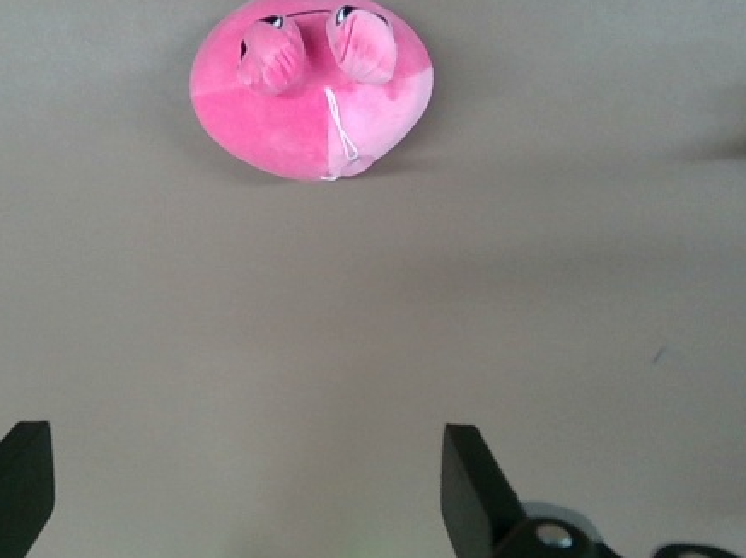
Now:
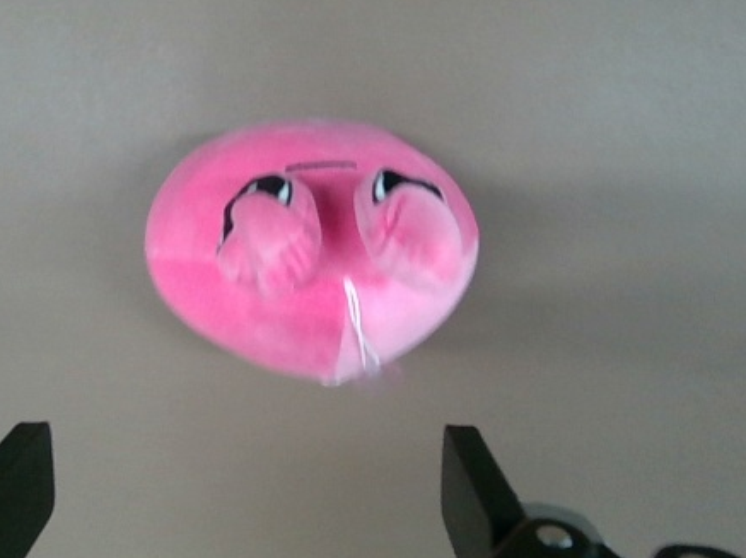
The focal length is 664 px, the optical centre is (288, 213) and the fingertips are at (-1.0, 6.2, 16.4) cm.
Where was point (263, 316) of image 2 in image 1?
[274, 124]
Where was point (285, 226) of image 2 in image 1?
[277, 39]
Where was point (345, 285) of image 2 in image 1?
[326, 92]
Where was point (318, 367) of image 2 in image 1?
[317, 164]
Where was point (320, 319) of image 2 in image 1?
[311, 120]
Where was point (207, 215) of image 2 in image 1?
[231, 54]
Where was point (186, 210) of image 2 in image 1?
[217, 56]
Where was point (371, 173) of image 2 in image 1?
[337, 9]
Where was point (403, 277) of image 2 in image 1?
[359, 73]
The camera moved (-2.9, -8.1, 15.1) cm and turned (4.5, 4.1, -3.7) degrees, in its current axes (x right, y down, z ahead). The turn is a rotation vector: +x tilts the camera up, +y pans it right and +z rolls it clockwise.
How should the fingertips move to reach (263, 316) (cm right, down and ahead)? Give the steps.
Same point in image 1: (274, 124)
Lens distortion: small
Without the rotation = (274, 124) rotated by (-4.5, -4.1, 3.7) degrees = (231, 174)
Parallax in y = 174 - 316 = -142 px
Pixels from centre = 174 - 213 = -39 px
Depth = (focal length * move down - pixels from centre * move ahead) / parallax = (664 * (-8.1) - (-39) * 15.1) / (-142) = (-5378.4 - (-588.9)) / (-142) = -4789.5 / (-142) = 33.7 cm
Right of the camera = (x - centre x) * depth / focal length = (263 - 288) * 33.7 / 664 = -1.3 cm
Down from the camera = (y - centre y) * depth / focal length = (316 - 213) * 33.7 / 664 = 5.2 cm
Offset = (right, down, depth) - fingertips = (-1.3, 5.2, 33.7) - (-1.0, 6.2, 16.4) = (-0.3, -1.0, 17.3) cm
Would closing now pinch that exact spot? no
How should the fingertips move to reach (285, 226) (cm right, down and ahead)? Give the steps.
Same point in image 1: (277, 39)
Lens distortion: small
Without the rotation = (277, 39) rotated by (-4.5, -4.1, 3.7) degrees = (239, 91)
Parallax in y = 91 - 226 = -135 px
Pixels from centre = 91 - 213 = -122 px
Depth = (focal length * move down - pixels from centre * move ahead) / parallax = (664 * (-8.1) - (-122) * 15.1) / (-135) = (-5378.4 - (-1842.2)) / (-135) = -3536.2 / (-135) = 26.2 cm
Right of the camera = (x - centre x) * depth / focal length = (285 - 288) * 26.2 / 664 = -0.1 cm
Down from the camera = (y - centre y) * depth / focal length = (226 - 213) * 26.2 / 664 = 0.5 cm
Offset = (right, down, depth) - fingertips = (-0.1, 0.5, 26.2) - (-1.0, 6.2, 16.4) = (0.9, -5.7, 9.8) cm
Would closing now pinch that exact spot? no
